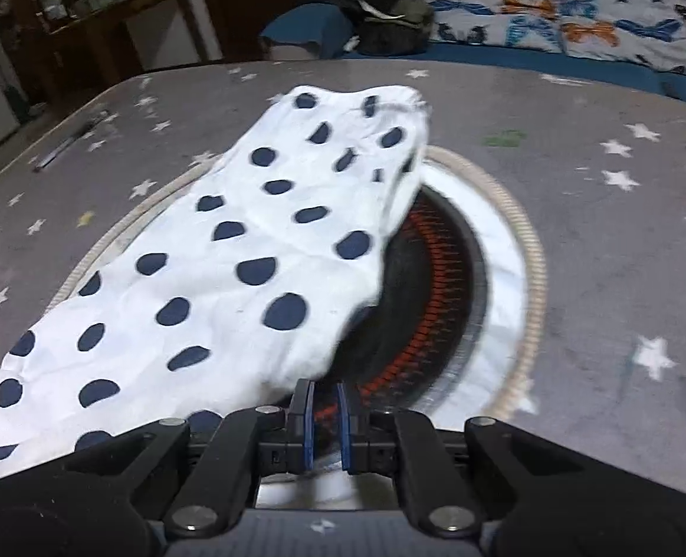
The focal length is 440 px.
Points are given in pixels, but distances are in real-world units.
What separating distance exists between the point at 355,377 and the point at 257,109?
33.1 centimetres

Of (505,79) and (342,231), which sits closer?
(342,231)

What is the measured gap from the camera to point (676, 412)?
5.81 inches

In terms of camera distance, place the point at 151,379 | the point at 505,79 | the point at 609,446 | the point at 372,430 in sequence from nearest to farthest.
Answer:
the point at 372,430, the point at 609,446, the point at 151,379, the point at 505,79

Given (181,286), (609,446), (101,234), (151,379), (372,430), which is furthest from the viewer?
(101,234)

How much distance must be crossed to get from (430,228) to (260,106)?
0.874 ft

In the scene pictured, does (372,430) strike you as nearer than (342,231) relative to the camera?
Yes

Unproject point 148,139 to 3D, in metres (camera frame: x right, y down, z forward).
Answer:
(-0.215, -0.155, 0.436)

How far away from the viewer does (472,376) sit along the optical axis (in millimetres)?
187

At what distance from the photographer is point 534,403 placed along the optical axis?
0.557 feet

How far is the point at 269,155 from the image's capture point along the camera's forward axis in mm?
330

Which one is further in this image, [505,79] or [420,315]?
[505,79]

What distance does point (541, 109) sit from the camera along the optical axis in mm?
339

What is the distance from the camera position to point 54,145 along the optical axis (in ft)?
1.715

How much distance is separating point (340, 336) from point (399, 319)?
0.123 ft

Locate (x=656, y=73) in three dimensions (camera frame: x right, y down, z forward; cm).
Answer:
(109.9, -70.8, 110.1)

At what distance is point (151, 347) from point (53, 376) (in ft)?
0.214

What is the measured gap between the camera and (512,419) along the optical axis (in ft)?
0.548

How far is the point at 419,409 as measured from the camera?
17.9cm

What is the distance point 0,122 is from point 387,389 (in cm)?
464.3

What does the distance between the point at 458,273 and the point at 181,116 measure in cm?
38.8

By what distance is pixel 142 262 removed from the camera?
0.265 metres

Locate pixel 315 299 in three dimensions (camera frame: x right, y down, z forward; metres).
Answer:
(-0.013, 0.010, 0.211)
